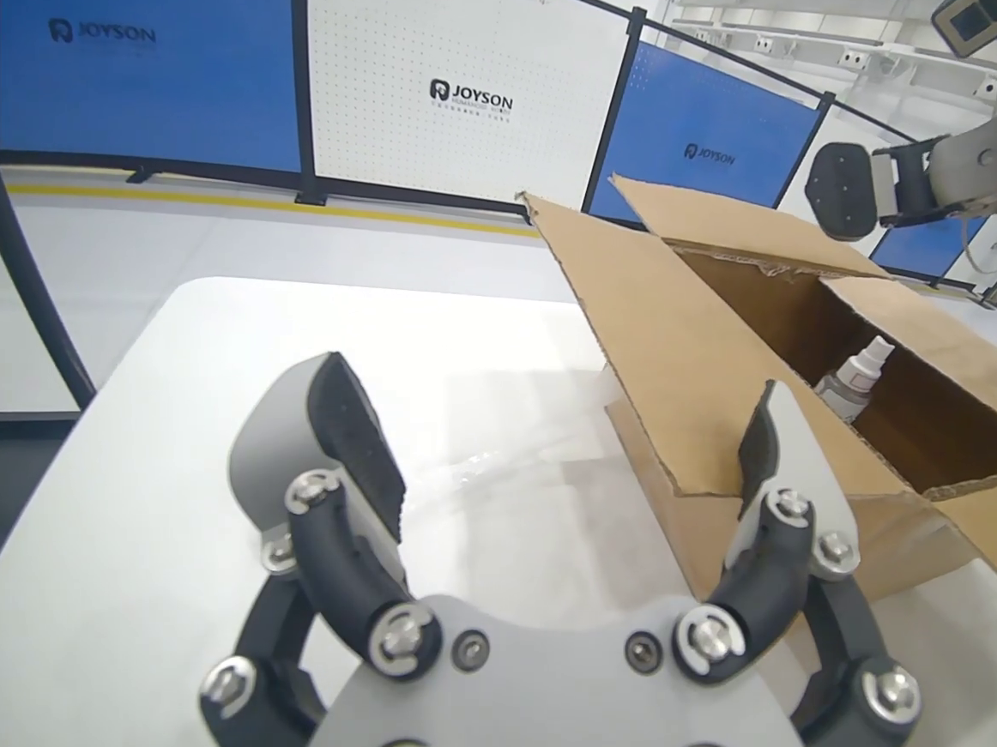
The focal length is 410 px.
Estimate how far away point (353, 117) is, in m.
1.862
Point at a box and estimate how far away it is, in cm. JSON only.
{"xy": [740, 295], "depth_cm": 37.8}
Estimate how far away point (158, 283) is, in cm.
129.7
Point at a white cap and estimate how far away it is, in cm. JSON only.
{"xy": [861, 370], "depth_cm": 32.0}
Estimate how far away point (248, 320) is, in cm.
36.0
